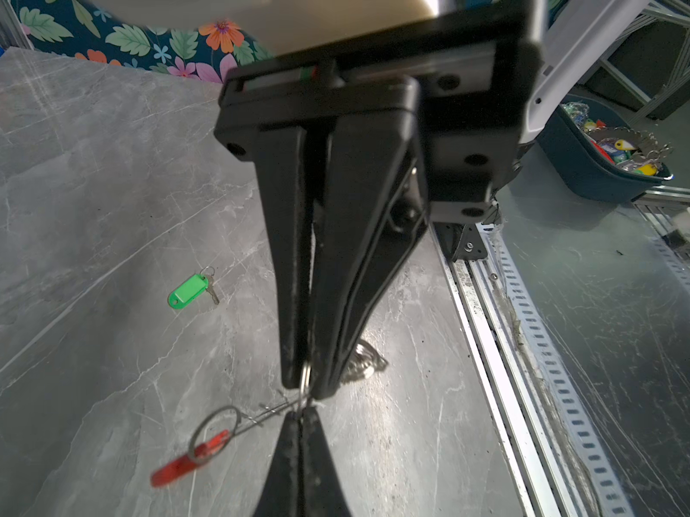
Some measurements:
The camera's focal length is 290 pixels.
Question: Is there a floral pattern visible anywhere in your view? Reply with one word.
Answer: Yes

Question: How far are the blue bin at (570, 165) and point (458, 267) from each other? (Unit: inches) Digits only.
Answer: 15.8

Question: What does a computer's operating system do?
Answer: It manages the computer's hardware and lets other programs run on it.

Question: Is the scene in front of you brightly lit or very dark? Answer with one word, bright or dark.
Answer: Bright

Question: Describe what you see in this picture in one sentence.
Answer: A black robotic gripper holds a metal ring above a grey marbled surface, with a green key tag, a red-handled item and a bin of assorted objects also in view.

